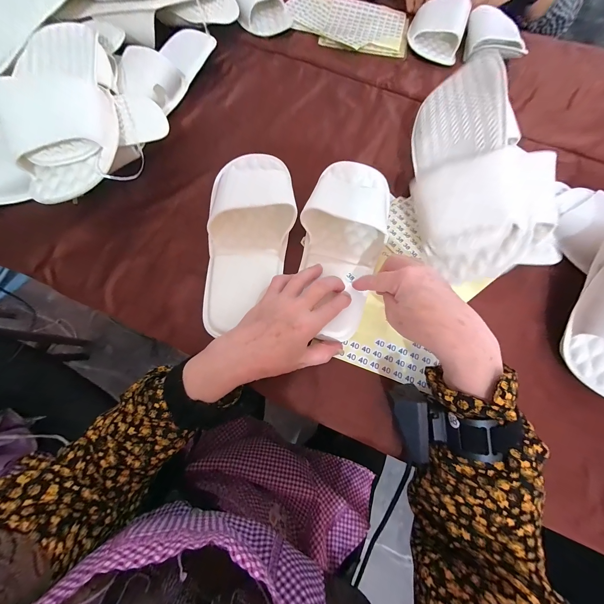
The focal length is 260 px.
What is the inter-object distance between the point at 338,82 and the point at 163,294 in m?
0.502

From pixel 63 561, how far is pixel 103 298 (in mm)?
240

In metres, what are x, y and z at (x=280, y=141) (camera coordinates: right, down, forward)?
(-0.036, -0.273, 0.439)

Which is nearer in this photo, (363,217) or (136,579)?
(136,579)

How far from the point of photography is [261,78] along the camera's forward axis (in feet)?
1.588

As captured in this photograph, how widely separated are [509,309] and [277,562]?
39.4 cm

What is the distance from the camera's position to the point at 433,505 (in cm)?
24.4

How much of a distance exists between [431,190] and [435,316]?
0.178 m

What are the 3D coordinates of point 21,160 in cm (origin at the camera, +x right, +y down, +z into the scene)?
(-31.6, -16.0, 29.1)

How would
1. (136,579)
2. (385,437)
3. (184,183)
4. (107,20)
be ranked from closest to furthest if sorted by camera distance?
(136,579) → (385,437) → (184,183) → (107,20)

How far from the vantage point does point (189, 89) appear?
1.484 ft

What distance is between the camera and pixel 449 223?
0.299 metres

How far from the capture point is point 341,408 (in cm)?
28.4

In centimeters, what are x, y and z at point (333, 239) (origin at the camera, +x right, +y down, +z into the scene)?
(4.3, -8.4, 34.8)

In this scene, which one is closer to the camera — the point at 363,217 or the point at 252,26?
the point at 363,217

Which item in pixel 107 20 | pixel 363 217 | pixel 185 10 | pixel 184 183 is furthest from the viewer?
pixel 185 10

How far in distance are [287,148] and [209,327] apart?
13.03 inches

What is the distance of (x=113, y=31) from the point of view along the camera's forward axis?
43.6 cm

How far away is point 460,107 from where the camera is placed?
1.104 ft

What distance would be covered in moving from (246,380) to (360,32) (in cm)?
74.8

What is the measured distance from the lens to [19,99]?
286mm

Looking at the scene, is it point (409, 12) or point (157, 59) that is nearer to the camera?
point (157, 59)

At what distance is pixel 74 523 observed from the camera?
215mm
